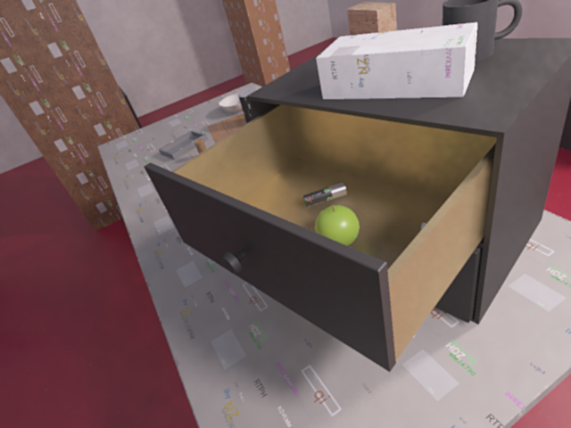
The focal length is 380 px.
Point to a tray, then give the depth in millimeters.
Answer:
(182,144), 1368 millimeters

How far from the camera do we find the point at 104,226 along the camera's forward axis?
90.95 inches

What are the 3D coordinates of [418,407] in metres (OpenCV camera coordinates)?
(0.179, 0.260, 0.510)

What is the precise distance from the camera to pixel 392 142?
578 mm

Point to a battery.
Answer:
[324, 194]

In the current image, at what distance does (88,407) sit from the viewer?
4.475ft

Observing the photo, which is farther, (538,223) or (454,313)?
(538,223)

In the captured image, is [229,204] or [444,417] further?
[444,417]

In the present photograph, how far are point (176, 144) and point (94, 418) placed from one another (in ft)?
3.289

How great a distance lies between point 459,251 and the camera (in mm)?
439

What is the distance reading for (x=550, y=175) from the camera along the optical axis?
650mm

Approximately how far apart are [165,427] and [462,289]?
112.0 cm

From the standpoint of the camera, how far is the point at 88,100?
1.966 metres

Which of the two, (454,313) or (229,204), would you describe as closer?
(229,204)

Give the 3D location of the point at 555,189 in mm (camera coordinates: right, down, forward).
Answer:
(1205, -110, 1698)

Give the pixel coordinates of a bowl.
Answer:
[229, 102]

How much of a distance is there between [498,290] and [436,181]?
0.705 ft

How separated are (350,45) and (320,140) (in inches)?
7.37

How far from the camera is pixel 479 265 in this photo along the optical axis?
52.8 cm

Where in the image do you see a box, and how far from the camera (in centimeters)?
[400, 63], 47.9 centimeters

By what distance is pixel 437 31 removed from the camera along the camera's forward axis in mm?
496
